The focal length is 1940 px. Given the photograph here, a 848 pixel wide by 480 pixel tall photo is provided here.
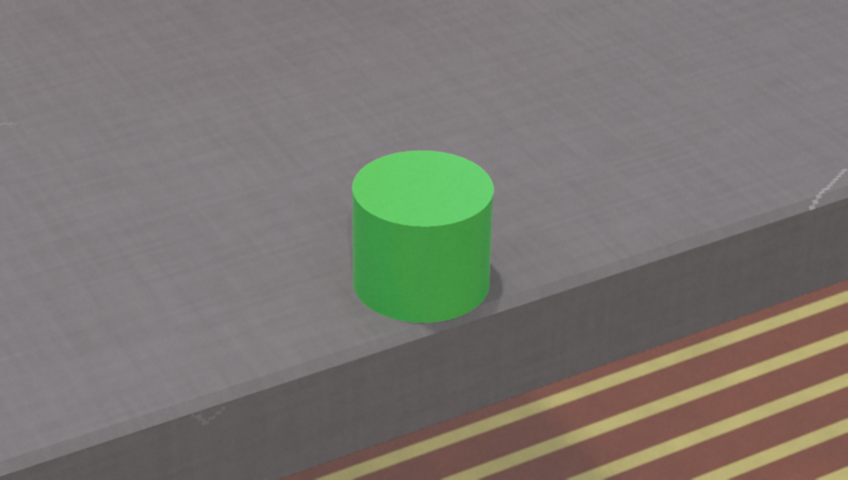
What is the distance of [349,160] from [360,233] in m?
0.062

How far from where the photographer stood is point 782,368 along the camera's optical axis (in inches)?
68.85

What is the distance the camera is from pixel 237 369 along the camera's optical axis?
412 millimetres

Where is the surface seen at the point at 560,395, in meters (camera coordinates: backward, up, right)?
(-1.712, -0.137, 0.121)

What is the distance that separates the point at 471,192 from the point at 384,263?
0.081 ft

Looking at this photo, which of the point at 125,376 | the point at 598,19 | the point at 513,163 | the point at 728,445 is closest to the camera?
the point at 125,376

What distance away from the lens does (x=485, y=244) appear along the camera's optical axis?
425 millimetres

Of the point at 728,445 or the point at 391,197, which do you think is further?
the point at 728,445

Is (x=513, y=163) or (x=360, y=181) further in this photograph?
(x=513, y=163)

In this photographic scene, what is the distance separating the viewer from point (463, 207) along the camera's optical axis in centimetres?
41.9

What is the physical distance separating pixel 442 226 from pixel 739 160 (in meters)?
0.106

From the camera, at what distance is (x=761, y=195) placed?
472 mm

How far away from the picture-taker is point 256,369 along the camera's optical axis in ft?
1.351

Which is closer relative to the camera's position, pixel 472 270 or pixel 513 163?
pixel 472 270

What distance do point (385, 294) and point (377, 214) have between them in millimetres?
20

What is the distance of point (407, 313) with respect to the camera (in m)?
0.426

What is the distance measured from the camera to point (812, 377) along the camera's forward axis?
1.739 metres

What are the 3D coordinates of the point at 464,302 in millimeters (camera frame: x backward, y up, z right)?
(-428, -14, 9)

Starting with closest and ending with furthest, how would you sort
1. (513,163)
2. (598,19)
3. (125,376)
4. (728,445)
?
(125,376) < (513,163) < (598,19) < (728,445)

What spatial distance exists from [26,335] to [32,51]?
0.426 feet

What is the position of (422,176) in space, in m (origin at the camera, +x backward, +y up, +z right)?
(-0.429, 0.014, 0.000)

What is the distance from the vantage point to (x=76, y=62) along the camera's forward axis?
0.522m
